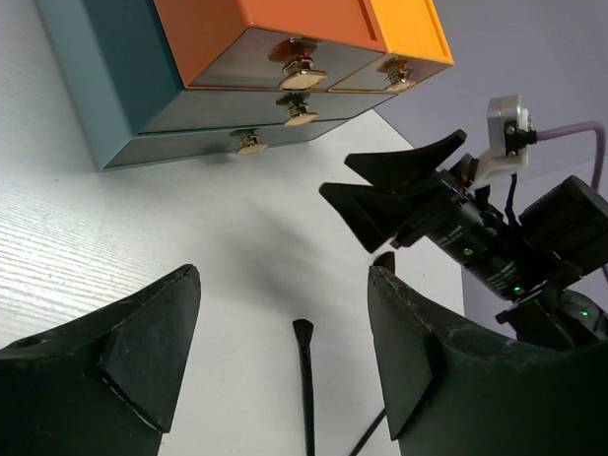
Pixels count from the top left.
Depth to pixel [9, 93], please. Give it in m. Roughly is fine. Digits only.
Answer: 0.33
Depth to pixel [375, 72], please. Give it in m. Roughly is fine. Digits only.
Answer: 0.37
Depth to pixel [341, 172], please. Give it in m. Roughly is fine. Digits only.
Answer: 0.64
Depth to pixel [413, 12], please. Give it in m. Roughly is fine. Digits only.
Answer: 0.39
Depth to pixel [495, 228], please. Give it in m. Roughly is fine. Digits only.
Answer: 0.35
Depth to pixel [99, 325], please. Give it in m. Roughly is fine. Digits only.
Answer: 0.09
